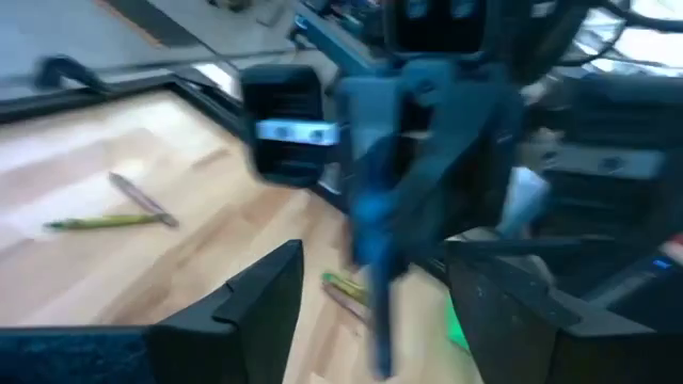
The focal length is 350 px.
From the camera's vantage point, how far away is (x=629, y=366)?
46mm

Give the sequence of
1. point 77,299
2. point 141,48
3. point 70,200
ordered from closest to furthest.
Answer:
point 77,299 → point 70,200 → point 141,48

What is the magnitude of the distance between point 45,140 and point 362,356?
0.423m

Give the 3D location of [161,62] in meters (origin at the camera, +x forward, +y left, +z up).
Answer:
(2.328, 1.242, 0.906)

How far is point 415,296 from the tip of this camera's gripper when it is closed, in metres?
0.456

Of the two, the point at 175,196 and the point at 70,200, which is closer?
the point at 70,200

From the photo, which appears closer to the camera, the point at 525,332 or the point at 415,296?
the point at 525,332

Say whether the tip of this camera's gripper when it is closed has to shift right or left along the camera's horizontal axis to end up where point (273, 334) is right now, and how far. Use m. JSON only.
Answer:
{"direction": "left", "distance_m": 0.026}

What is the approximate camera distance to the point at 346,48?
91.2cm

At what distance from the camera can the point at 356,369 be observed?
0.379m

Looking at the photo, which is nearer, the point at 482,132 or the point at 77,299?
the point at 482,132

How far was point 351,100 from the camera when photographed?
5.40 inches

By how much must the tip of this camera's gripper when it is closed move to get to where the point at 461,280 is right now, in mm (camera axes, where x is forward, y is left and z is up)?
(-16, -22, -4)

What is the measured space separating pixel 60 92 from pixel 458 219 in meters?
0.499

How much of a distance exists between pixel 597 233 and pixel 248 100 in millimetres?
167

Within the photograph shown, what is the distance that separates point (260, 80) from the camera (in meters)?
0.164

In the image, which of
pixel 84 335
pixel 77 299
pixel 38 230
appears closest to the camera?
pixel 84 335

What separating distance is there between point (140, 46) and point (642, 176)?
111.55 inches

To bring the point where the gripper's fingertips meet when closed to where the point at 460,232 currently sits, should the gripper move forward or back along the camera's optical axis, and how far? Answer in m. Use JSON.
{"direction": "forward", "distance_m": 0.022}

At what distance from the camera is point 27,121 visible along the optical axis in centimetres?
37.4

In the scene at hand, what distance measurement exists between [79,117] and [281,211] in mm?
274

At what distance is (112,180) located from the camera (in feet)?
1.250

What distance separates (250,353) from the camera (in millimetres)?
62

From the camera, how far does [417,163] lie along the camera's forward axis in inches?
4.31

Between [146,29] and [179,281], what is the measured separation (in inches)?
113.06

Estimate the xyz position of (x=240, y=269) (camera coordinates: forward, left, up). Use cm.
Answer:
(39.1, 11.8, -8.4)

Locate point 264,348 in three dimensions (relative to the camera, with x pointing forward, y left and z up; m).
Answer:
(0.069, 0.016, -0.031)
